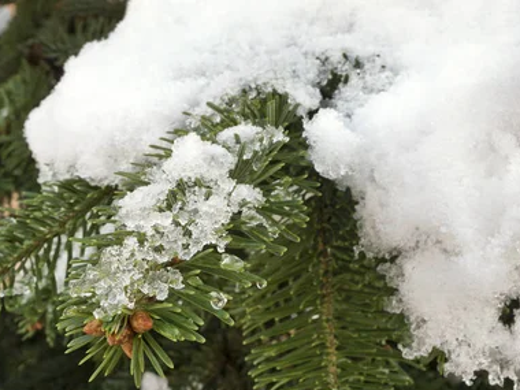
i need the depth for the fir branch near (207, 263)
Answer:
26.1 cm.
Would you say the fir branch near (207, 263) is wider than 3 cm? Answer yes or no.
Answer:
Yes.
